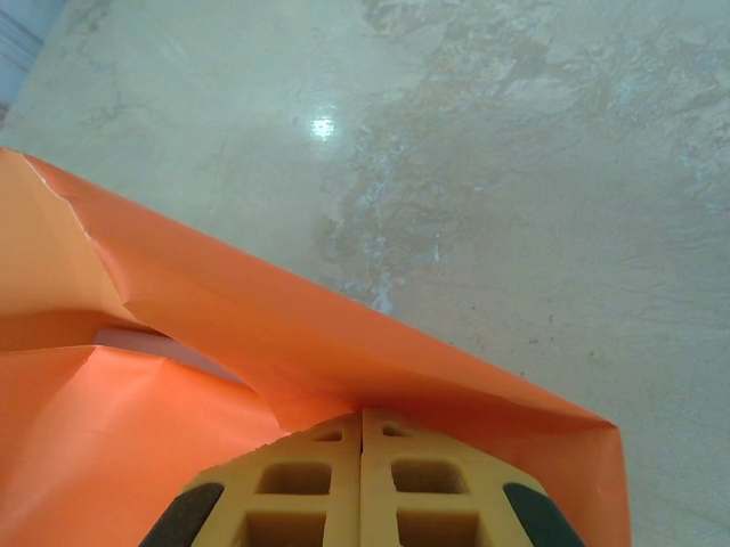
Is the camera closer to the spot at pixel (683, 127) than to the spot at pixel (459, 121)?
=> yes
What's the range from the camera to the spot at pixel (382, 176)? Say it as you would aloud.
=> twelve inches
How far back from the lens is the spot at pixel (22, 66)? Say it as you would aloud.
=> twenty-three inches
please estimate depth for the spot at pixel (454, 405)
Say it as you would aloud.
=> three inches
